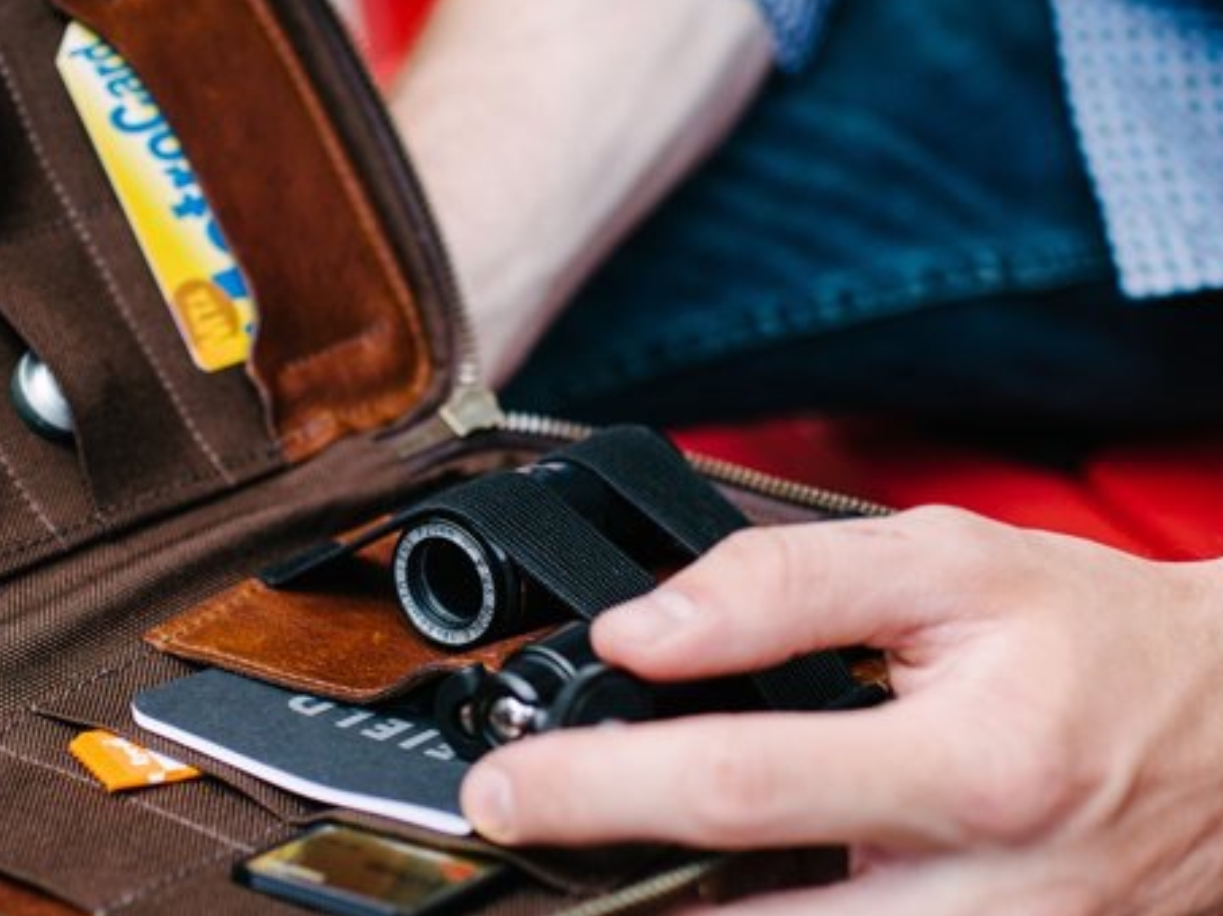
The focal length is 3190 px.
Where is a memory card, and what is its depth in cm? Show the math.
Location: (373, 876)
Edge pixels: (238, 866), (503, 882)
Span in pixels = sqrt((503 - 238)**2 + (882 - 866)**2) = 265 px
True span ~ 4.9 cm
Distance = focal length * true span / span in pixels = 3190 * 4.9 / 265 = 59.0 cm
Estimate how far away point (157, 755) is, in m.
0.642
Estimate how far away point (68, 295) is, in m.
0.724
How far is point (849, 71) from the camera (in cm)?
85.7
